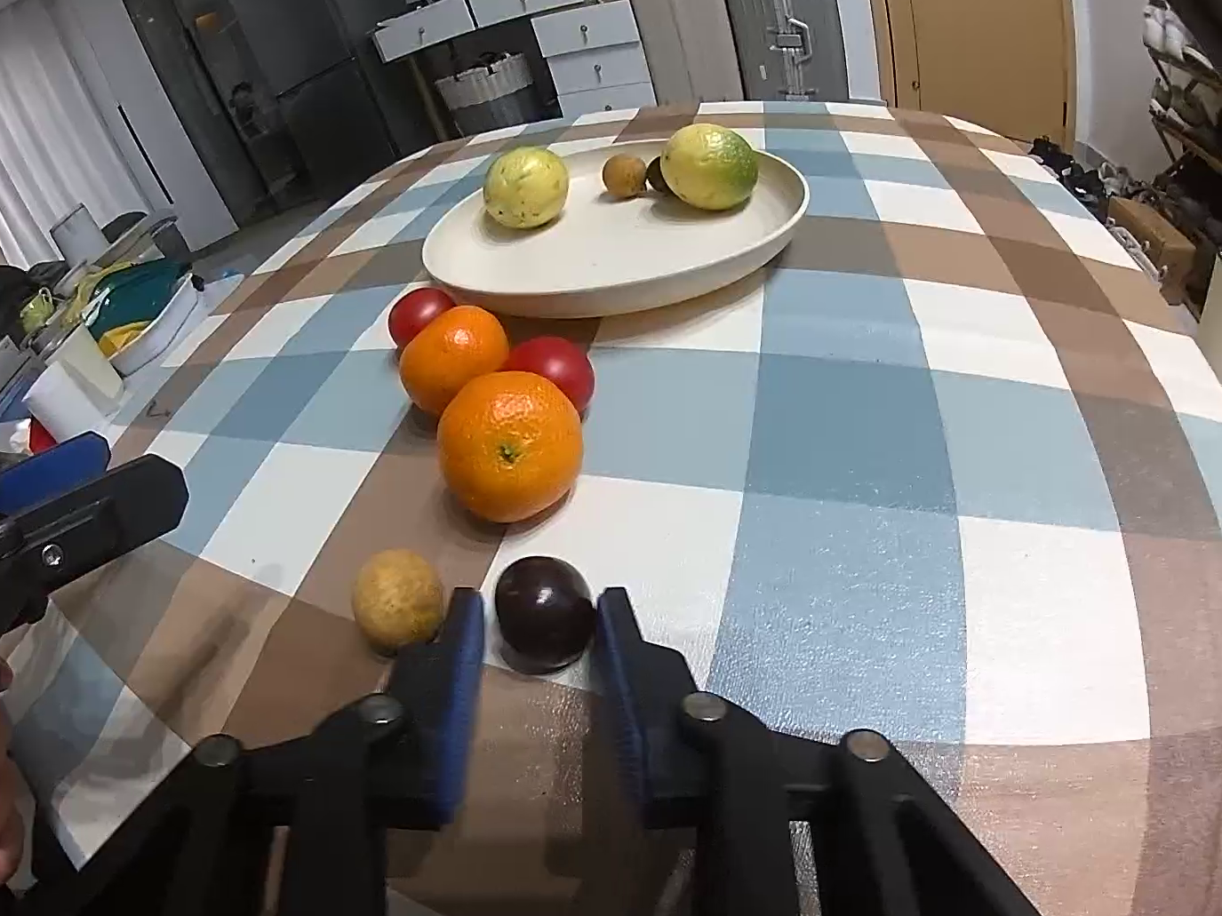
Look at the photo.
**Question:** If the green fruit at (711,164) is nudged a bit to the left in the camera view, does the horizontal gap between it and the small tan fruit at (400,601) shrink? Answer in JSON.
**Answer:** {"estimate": "yes"}

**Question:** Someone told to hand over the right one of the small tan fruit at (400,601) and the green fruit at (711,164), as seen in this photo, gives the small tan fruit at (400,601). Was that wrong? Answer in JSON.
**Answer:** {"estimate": "yes"}

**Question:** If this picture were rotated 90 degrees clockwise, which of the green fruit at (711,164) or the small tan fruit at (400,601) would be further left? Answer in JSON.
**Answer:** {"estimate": "the small tan fruit"}

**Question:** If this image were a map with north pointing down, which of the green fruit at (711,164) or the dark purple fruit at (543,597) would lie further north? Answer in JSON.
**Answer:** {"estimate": "the dark purple fruit"}

